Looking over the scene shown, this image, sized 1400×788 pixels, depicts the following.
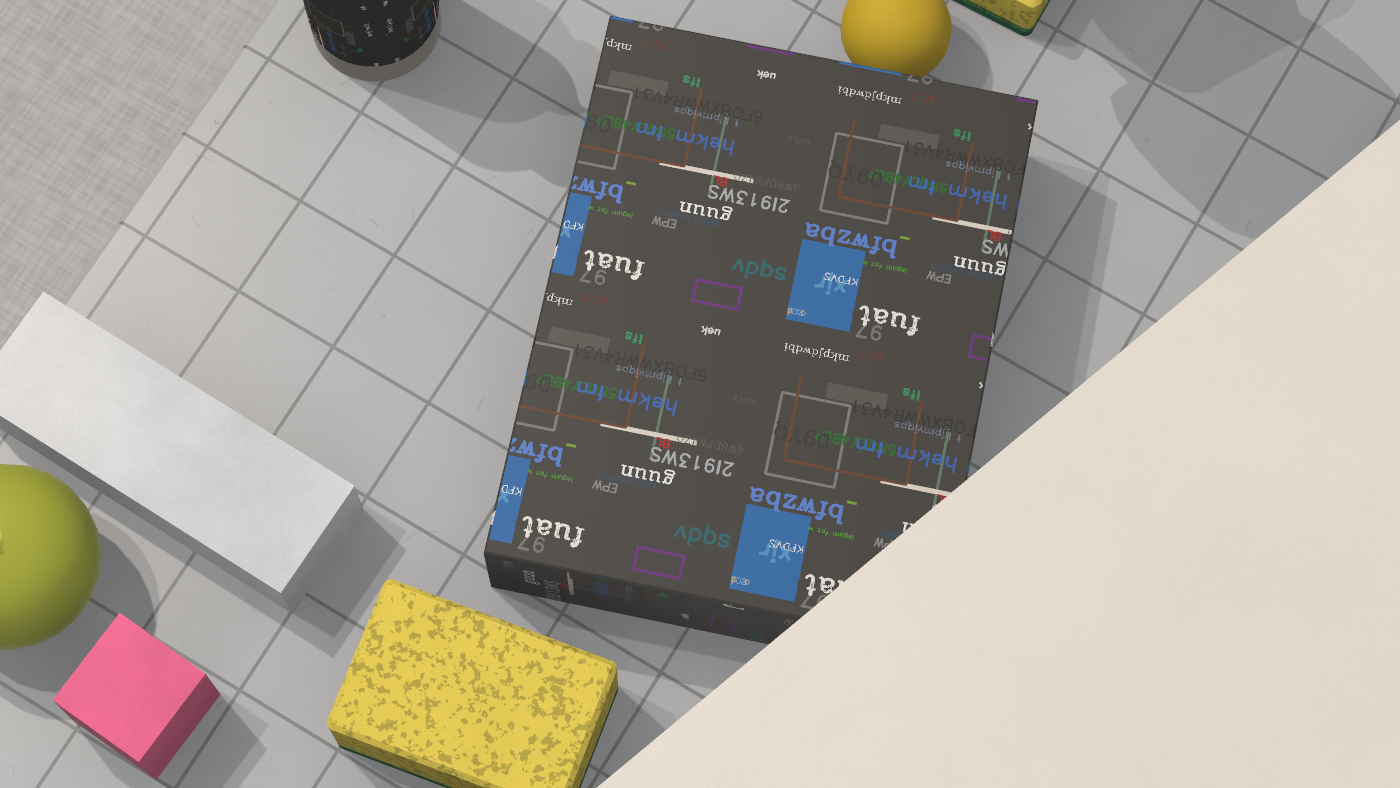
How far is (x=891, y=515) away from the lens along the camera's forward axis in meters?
1.073

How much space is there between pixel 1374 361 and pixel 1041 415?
636 mm

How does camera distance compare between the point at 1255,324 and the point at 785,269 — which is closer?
the point at 1255,324

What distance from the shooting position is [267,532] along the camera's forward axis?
109.0cm

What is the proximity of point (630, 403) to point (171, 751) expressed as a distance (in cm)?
20.9

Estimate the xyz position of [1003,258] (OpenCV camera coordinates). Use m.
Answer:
(0.111, -0.050, 1.102)

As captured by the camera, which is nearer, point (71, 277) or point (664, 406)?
point (664, 406)

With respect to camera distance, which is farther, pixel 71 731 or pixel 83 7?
pixel 83 7

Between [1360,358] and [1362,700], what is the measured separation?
0.058 meters

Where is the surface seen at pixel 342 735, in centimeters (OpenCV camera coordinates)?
(-12.7, 12.1, 106.7)

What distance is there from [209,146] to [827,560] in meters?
0.299

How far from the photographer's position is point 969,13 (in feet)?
3.900

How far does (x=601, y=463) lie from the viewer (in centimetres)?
107.7

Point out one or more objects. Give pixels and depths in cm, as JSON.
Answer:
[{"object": "block", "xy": [171, 453], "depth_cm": 109.8}]

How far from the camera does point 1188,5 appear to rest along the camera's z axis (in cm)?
119.1

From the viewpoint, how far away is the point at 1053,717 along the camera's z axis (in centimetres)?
48.7

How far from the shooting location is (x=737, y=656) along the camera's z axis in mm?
1113

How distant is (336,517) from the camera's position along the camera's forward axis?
109.7cm
